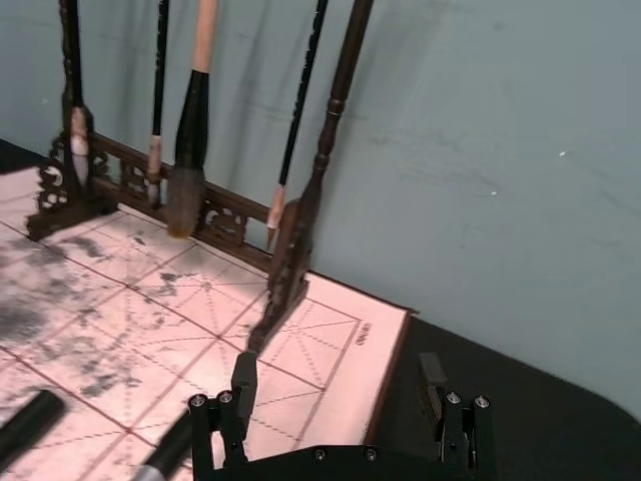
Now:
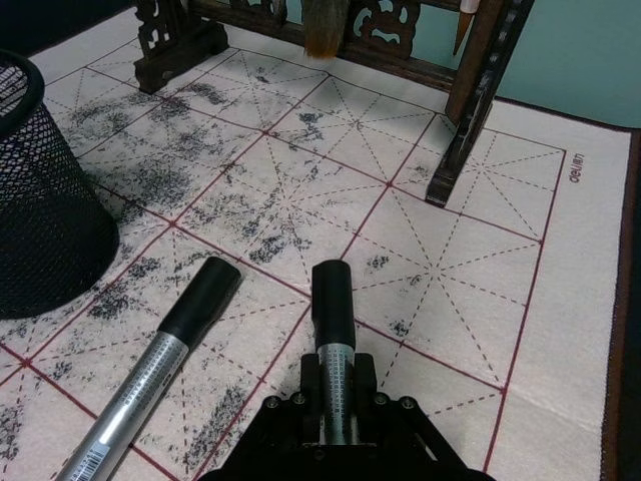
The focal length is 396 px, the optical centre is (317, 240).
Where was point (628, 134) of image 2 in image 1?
[404, 312]
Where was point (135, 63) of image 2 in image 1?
[28, 217]
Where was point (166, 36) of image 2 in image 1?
[63, 199]
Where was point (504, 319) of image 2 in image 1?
[279, 450]
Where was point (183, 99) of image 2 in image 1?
[64, 249]
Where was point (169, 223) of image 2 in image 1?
[15, 358]
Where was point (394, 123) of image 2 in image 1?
[236, 288]
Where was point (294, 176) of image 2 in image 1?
[142, 325]
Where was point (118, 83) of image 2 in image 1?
[7, 228]
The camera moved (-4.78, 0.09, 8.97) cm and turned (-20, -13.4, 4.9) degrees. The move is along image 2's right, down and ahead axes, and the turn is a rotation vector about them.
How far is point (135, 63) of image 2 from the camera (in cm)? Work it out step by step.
In image 1: (28, 217)
Lens distortion: small
Without the rotation = (28, 217) rotated by (20, 13.4, -4.9) degrees = (131, 103)
Disparity in y = 103 - 63 = 40 px
Pixels from centre = 103 - 240 = -137 px
Depth = (focal length · move down - pixels from centre · move ahead) / disparity = (396 · 0.09 - (-137) · 8.97) / 40 = (35.64 - (-1228.89)) / 40 = 1264.53 / 40 = 31.6 cm
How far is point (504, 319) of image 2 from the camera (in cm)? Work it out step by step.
In image 1: (279, 450)
Lens distortion: small
Without the rotation = (279, 450) rotated by (20, 13.4, -4.9) degrees = (383, 294)
Disparity in x = 383 - 504 = -121 px
Pixels from centre = 383 - 317 = 66 px
Depth = (focal length · move right - pixels from centre · move ahead) / disparity = (396 · (-4.78) - 66 · 8.97) / (-121) = (-1892.88 - 592.02) / (-121) = -2484.9 / (-121) = 20.5 cm
